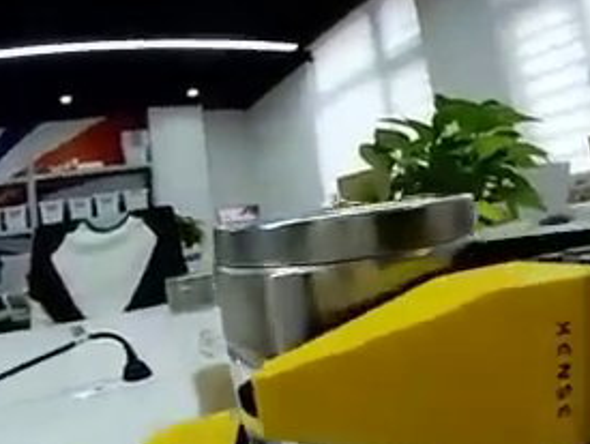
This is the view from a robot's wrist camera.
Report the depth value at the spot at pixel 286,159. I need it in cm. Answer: About 513.6 centimeters from the camera.
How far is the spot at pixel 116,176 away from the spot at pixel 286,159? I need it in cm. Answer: ~197.9 centimeters
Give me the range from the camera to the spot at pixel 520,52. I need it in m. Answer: I'd say 2.303 meters.
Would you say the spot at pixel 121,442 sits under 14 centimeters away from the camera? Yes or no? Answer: No
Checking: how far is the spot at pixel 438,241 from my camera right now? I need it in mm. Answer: It's roughly 75 millimeters from the lens.
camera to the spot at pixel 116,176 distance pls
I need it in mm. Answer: The depth is 4878 millimeters.
